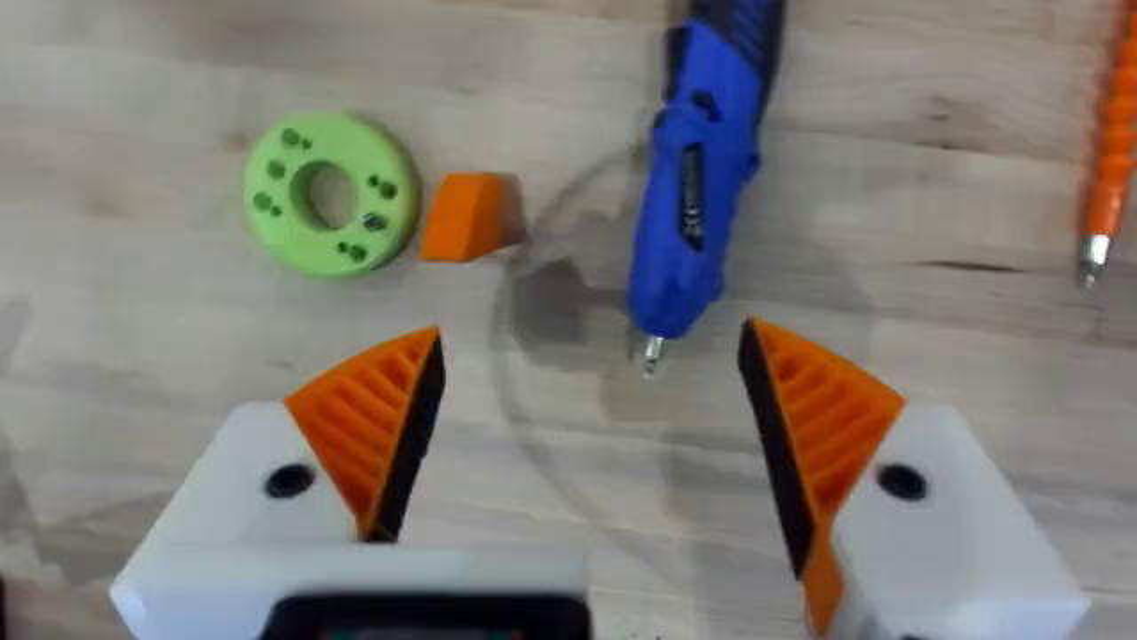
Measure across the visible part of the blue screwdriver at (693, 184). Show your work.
Actual size ~ 4.4 cm
Edges: (650, 177), (740, 192)
Size in the image = sqrt((740 - 650)**2 + (192 - 177)**2) = 91 px
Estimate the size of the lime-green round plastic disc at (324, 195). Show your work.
Actual size ~ 9.1 cm
Edges: (246, 195), (416, 195)
Size in the image = 416 - 246 = 170 px
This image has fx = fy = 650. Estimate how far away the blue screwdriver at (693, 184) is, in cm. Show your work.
Depth = focal length * actual size / size in the image = 650 * 4.4 / 91 = 31.4 cm
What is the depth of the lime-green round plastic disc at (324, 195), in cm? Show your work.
Depth = focal length * actual size / size in the image = 650 * 9.1 / 170 = 34.8 cm
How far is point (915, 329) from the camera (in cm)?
35.5
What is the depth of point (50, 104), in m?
0.36
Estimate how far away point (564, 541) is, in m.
0.39
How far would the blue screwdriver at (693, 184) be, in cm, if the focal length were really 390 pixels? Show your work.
Depth = focal length * actual size / size in the image = 390 * 4.4 / 91 = 18.9 cm
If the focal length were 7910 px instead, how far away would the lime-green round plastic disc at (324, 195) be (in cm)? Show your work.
Depth = focal length * actual size / size in the image = 7910 * 9.1 / 170 = 423.4 cm
